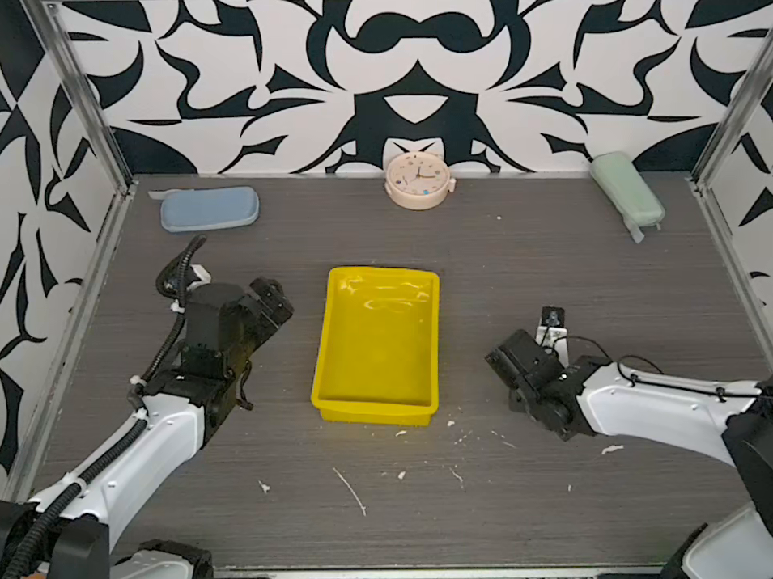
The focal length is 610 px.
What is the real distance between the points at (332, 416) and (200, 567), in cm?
28.0
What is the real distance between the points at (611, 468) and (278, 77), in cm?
84.1
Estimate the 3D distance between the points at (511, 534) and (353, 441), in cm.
24.9
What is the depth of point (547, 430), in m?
0.71
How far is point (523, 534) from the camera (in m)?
0.81
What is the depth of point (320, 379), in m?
0.89
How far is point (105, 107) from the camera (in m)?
1.15
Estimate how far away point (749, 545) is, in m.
0.55
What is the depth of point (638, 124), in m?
1.19
